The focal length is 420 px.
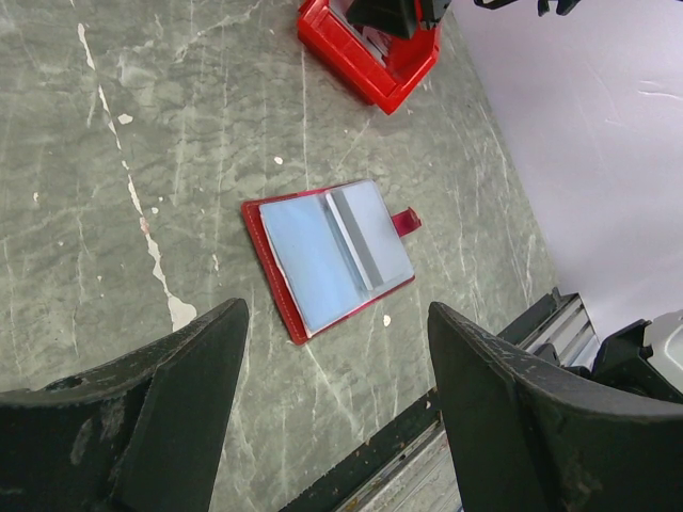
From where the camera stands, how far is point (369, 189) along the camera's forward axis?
36.9 cm

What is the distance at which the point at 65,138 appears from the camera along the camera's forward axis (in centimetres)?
22.7

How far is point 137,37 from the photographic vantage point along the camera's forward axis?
275mm

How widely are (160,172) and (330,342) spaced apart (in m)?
0.164

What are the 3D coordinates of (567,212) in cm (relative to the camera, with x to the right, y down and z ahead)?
(36.8, -7.5, 67.3)

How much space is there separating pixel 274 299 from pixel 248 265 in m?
0.029

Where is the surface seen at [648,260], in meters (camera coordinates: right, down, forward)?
(0.458, 0.003, 0.615)

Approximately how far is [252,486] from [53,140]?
0.731 feet

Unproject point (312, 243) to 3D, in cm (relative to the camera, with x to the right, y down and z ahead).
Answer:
(-2.1, -1.1, 31.2)

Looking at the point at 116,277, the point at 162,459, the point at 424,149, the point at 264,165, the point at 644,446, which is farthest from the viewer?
the point at 424,149

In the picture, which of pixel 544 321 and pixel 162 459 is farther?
pixel 544 321

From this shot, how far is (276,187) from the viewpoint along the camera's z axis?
1.046ft

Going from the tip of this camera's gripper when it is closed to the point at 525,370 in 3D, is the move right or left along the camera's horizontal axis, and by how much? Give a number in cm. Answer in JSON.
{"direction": "right", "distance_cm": 3.6}

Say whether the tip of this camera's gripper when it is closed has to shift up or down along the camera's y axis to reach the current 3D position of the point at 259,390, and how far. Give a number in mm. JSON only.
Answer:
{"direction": "down", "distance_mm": 64}

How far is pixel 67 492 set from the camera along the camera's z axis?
0.189ft

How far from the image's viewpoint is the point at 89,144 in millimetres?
234

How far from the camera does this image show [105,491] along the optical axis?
65 millimetres

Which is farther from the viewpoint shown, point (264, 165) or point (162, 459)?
point (264, 165)

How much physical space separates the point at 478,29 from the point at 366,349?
24.85 inches

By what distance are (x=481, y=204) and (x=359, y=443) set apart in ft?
1.196

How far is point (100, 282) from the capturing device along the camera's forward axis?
8.59 inches

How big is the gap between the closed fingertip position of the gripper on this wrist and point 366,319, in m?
0.197

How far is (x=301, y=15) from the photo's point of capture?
1.158ft

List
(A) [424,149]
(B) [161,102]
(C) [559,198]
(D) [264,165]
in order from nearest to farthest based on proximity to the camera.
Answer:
(B) [161,102]
(D) [264,165]
(A) [424,149]
(C) [559,198]

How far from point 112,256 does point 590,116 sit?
0.671 meters

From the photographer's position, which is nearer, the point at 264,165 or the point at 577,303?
the point at 264,165

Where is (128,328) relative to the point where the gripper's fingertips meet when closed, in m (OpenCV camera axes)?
(-0.114, 0.018, 0.072)
